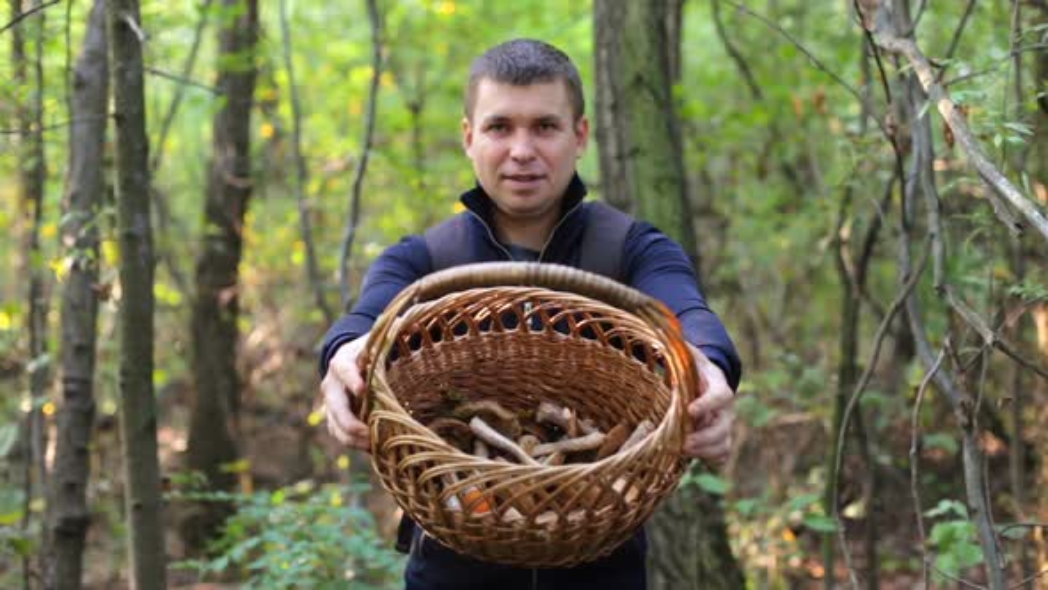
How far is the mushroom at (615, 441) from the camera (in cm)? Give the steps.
Opposite edges: (625, 423), (598, 460)
Actual span ≈ 10.1 cm
Apparent span = √((625 − 598)² + (460 − 423)²) = 46 px
Focal length ≈ 1010 px
Depth = focal length × actual span ÷ apparent span = 1010 × 10.1 ÷ 46 = 221.8 cm
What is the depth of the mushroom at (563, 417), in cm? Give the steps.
Opposite edges: (538, 405), (592, 434)
Actual span ≈ 14.6 cm
Apparent span = √((592 − 538)² + (434 − 405)²) = 61 px
Depth = focal length × actual span ÷ apparent span = 1010 × 14.6 ÷ 61 = 241.7 cm
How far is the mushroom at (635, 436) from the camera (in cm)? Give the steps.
Opposite edges: (651, 421), (620, 452)
Actual span ≈ 9.2 cm
Apparent span = √((651 − 620)² + (452 − 421)²) = 44 px
Depth = focal length × actual span ÷ apparent span = 1010 × 9.2 ÷ 44 = 211.2 cm
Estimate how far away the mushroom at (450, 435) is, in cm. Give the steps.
Opposite edges: (426, 425), (473, 448)
Actual span ≈ 12.4 cm
Apparent span = √((473 − 426)² + (448 − 425)²) = 52 px
Depth = focal length × actual span ÷ apparent span = 1010 × 12.4 ÷ 52 = 240.8 cm
